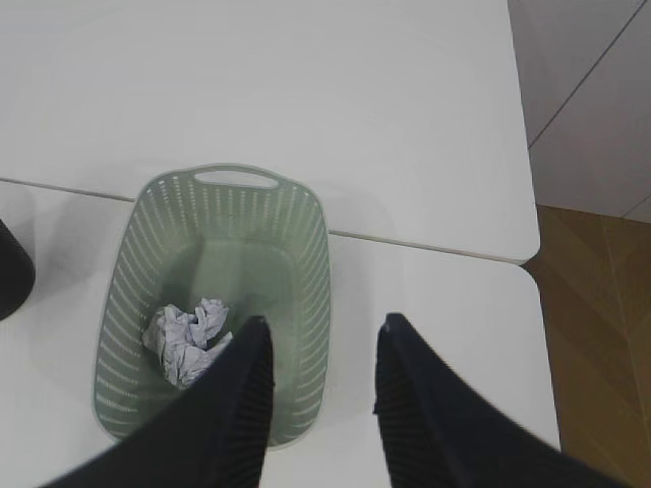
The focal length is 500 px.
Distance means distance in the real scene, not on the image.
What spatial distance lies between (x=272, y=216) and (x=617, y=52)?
2.872 feet

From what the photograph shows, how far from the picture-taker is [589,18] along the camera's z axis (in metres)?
0.924

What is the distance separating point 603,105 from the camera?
3.625 feet

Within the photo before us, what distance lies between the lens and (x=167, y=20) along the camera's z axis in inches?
24.16

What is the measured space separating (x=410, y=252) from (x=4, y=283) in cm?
35.1

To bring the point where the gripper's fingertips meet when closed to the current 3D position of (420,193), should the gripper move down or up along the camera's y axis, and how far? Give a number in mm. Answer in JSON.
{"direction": "up", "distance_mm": 58}

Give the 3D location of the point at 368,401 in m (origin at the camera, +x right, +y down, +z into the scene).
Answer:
(0.034, 0.149, 0.423)

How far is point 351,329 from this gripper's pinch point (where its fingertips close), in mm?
339

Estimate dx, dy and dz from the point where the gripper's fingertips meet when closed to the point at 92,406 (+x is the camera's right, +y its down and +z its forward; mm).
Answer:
(-141, 84, 182)

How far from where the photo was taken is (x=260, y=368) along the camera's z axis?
0.319 ft

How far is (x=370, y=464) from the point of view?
0.398 m

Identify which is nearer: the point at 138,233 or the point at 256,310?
the point at 138,233

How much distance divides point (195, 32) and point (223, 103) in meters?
0.118

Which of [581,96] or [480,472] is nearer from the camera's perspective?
[480,472]

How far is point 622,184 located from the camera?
134.3 cm

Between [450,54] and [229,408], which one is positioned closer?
[229,408]

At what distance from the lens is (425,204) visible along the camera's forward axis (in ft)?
1.746

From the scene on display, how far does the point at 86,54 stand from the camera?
1.864 feet

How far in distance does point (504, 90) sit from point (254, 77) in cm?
31.4

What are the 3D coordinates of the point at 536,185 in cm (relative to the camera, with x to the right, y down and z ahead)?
(57.7, -10.7, 138.9)

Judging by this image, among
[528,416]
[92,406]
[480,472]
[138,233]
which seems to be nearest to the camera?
[480,472]

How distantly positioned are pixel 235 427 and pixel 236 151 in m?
0.475

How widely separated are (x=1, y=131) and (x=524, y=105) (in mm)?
1010

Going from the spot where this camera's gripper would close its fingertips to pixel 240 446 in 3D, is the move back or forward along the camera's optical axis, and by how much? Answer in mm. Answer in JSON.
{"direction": "back", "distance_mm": 42}

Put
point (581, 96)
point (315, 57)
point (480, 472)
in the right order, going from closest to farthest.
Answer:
1. point (480, 472)
2. point (315, 57)
3. point (581, 96)

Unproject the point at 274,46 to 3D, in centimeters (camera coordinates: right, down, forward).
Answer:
(-6.6, -21.9, 61.8)

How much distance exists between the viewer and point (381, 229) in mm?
509
